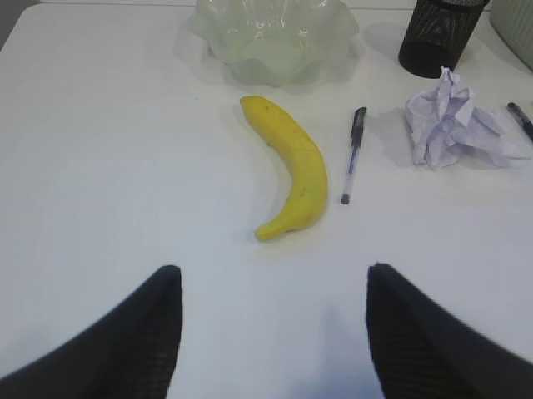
### Please report the left/right offset of the pen at (358, 128) from the gripper.
Probably 10.4 cm to the right.

### Gripper aimed at the yellow banana at (275, 125), within 1 cm?
no

### Forward gap along the tool axis between gripper tips and the yellow banana at (275, 125)?
That'd be 33.7 cm.

